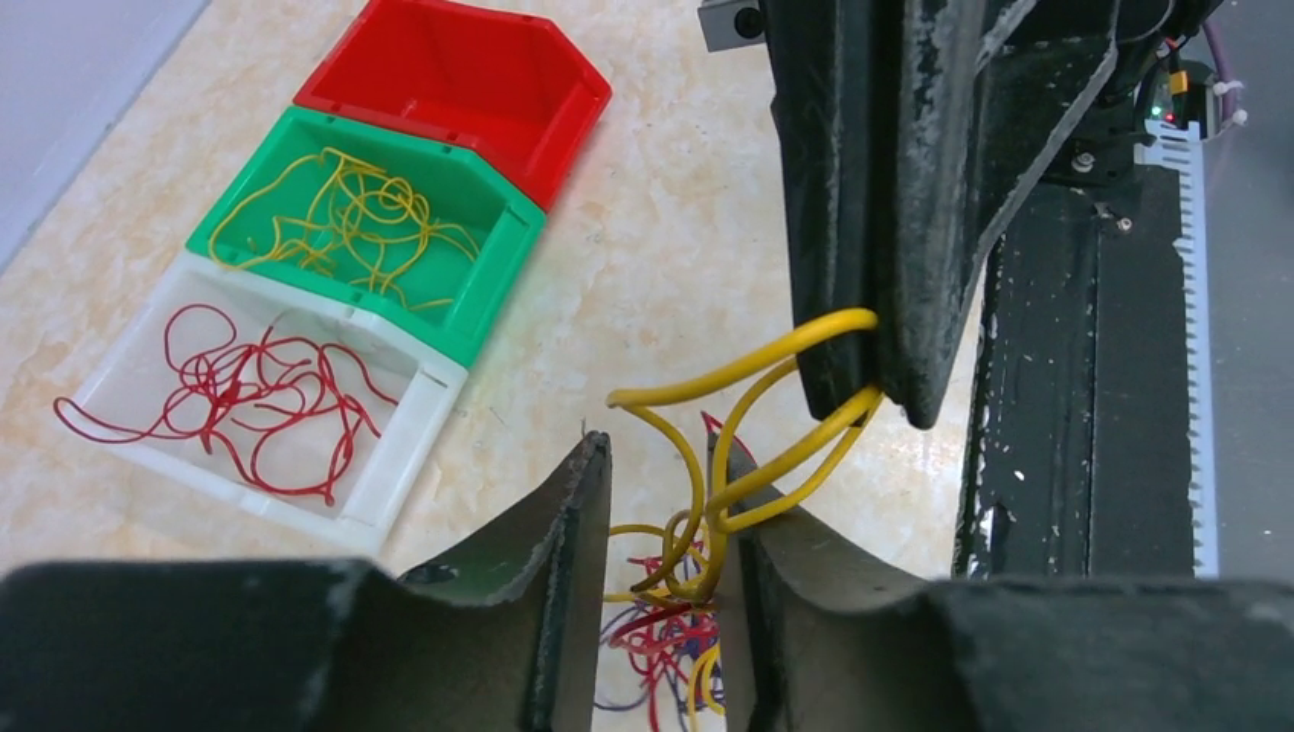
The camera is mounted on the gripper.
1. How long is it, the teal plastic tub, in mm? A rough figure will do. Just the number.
185
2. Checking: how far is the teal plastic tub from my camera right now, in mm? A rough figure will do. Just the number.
449
